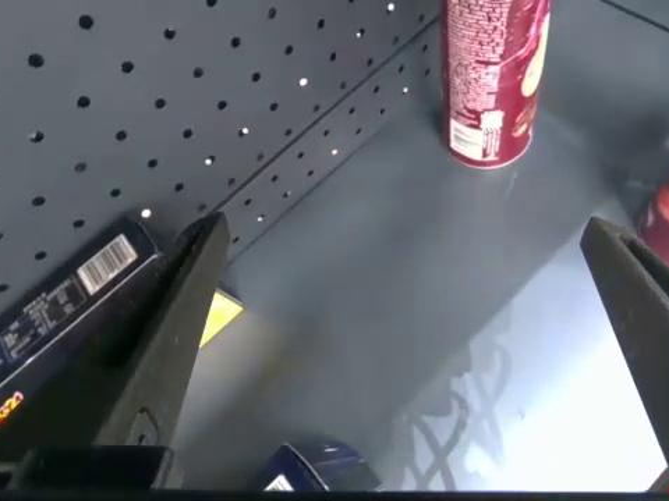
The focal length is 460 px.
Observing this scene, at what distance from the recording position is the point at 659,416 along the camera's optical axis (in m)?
0.09

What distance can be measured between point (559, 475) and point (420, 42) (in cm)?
28.7

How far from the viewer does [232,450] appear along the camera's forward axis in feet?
0.95

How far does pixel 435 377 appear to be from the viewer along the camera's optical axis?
27.8cm

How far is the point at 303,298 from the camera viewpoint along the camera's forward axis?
0.32 m

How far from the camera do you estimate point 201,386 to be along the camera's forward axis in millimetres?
313

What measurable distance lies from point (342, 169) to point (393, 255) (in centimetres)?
8.3

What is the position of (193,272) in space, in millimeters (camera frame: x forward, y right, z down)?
(107, -32, 5)

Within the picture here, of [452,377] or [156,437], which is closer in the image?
[156,437]

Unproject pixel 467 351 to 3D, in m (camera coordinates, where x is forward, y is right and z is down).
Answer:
(0.280, 0.083, 0.063)

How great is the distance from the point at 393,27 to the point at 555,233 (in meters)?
0.17

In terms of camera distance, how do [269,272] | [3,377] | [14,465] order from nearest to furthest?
[14,465]
[3,377]
[269,272]

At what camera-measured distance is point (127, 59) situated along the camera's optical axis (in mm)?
192

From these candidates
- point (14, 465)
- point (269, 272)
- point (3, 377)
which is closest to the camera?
point (14, 465)

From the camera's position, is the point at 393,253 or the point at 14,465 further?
the point at 393,253

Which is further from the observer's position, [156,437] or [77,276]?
[77,276]

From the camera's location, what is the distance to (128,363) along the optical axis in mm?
82

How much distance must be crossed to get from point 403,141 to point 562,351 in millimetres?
190

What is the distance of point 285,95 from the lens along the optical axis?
0.26 metres

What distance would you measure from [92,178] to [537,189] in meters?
0.27

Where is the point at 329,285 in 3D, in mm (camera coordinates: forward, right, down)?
(320, -3, 25)

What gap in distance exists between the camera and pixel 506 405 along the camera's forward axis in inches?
10.30

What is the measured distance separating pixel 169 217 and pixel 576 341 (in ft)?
0.82
